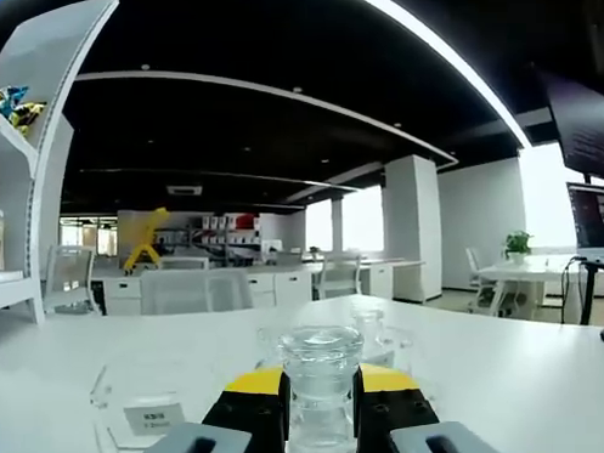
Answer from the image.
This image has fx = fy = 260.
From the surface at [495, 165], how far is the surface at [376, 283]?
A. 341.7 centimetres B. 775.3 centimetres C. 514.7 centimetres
A. 341.7 centimetres
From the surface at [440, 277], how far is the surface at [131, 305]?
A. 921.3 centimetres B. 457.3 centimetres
B. 457.3 centimetres
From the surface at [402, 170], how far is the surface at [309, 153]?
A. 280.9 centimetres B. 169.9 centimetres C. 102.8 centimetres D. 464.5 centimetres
B. 169.9 centimetres
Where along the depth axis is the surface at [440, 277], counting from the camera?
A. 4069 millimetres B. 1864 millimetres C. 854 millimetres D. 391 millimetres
A. 4069 millimetres
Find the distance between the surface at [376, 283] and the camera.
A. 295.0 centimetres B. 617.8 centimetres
A. 295.0 centimetres
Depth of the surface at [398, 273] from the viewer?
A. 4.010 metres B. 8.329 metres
A. 4.010 metres
